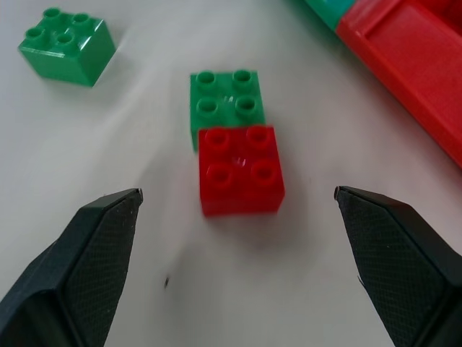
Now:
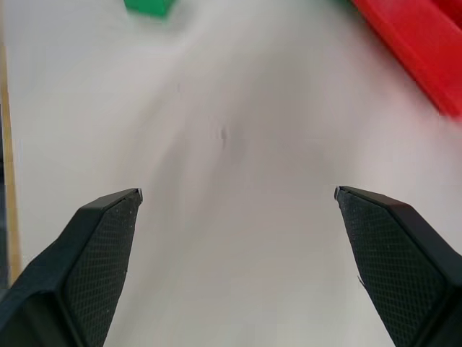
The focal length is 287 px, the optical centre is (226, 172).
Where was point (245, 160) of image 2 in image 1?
[206, 320]
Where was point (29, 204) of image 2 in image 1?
out of view
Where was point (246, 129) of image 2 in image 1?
[209, 261]
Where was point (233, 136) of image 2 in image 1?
[189, 275]
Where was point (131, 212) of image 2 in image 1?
on the gripper
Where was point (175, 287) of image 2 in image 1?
out of view
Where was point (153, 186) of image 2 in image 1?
out of view
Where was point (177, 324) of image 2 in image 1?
out of view
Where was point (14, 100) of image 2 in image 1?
out of view
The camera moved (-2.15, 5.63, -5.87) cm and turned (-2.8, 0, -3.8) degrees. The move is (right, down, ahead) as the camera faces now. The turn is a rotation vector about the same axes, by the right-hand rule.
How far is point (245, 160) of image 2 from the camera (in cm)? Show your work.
In image 1: (206, 320)
Lens distortion: small
Without the rotation = (206, 320) rotated by (2.8, 0, 3.8) degrees = (197, 301)
Disparity in y = 301 - 160 = 141 px
Pixels from centre = 301 - 172 = 129 px
Depth = (focal length · move down - pixels from centre · move ahead) / disparity = (287 · 5.63 - 129 · (-5.87)) / 141 = (1615.81 - (-757.23)) / 141 = 2373.04 / 141 = 16.8 cm
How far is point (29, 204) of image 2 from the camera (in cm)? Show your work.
In image 1: out of view, so can't triangulate
Depth by eye ≈ 15.6 cm
